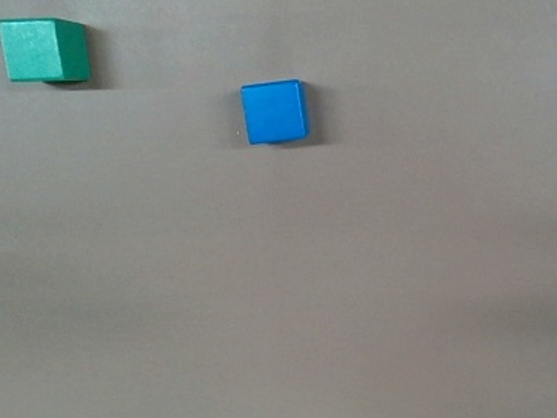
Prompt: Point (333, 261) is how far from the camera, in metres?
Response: 0.575 m from the camera.

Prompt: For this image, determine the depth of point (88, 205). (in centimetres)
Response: Somewhere near 60.2 cm.

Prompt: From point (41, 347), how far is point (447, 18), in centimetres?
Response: Somewhere around 52.8 cm.

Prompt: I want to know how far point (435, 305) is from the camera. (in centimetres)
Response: Roughly 56.8 cm from the viewpoint.

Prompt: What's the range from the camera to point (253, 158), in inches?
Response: Point (253, 158) sits about 22.3 in away.

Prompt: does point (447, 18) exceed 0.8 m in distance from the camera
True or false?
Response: false

